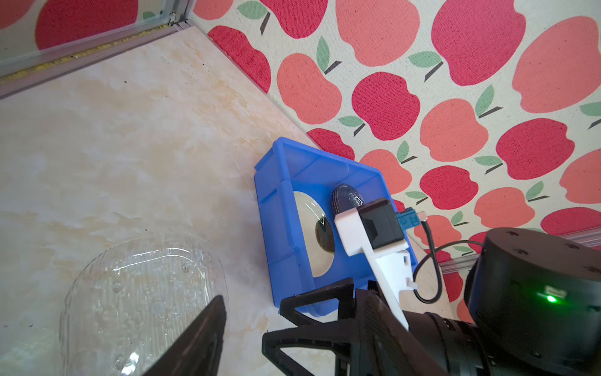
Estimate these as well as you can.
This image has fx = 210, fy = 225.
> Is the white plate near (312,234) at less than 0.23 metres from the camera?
no
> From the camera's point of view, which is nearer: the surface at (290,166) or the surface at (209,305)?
surface at (209,305)
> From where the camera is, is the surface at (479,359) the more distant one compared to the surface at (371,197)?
no
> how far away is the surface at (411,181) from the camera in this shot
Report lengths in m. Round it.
0.68
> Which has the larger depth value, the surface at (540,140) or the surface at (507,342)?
surface at (540,140)
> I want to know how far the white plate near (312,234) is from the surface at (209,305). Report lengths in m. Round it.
0.35
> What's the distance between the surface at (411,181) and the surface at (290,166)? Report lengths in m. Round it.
0.47
